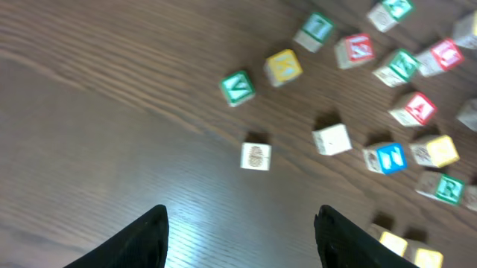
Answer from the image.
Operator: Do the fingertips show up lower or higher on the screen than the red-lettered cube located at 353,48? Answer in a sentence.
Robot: In the image, the fingertips appear lower than the red-lettered cube located at 353,48.
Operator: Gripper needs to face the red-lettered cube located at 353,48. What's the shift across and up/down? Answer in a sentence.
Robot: In its own frame, the gripper should go toward the red-lettered cube located at 353,48 by 0.135 m to the right and 0.039 m up.
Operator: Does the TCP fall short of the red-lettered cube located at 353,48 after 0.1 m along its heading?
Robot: yes
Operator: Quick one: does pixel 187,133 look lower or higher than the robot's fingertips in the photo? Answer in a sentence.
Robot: In the photo, pixel 187,133 appears higher than the robot's fingertips.
